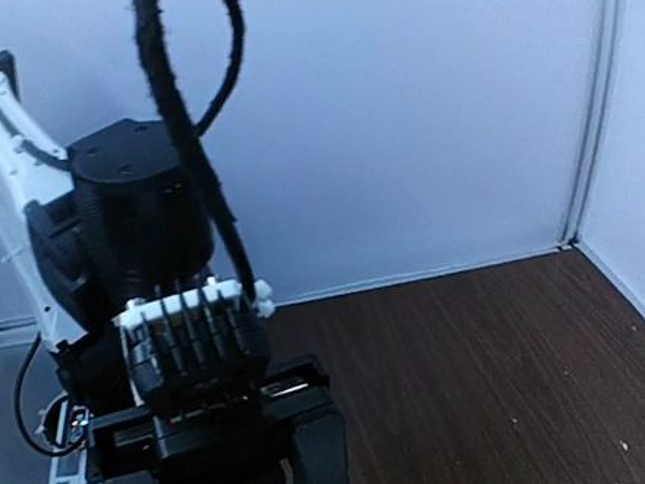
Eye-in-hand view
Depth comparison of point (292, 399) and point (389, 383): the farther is point (389, 383).
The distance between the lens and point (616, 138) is 683 millimeters.
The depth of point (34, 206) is 270 millimeters.
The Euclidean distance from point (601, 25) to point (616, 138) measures 177 millimeters.
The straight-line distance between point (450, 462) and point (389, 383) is 129 millimeters.
